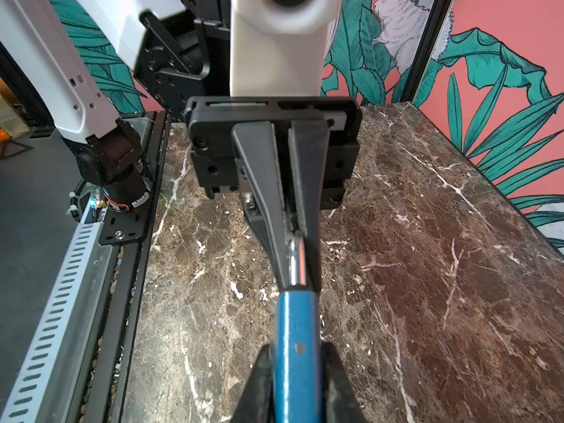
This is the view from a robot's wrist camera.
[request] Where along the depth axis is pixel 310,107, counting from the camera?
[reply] Around 0.143 meters.
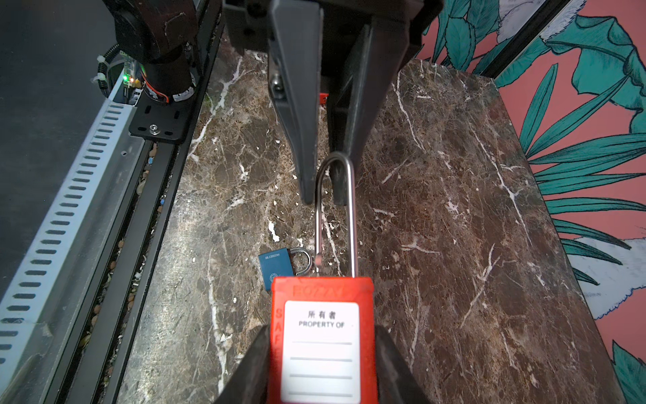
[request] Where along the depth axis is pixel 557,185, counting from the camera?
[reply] Around 0.505 meters.
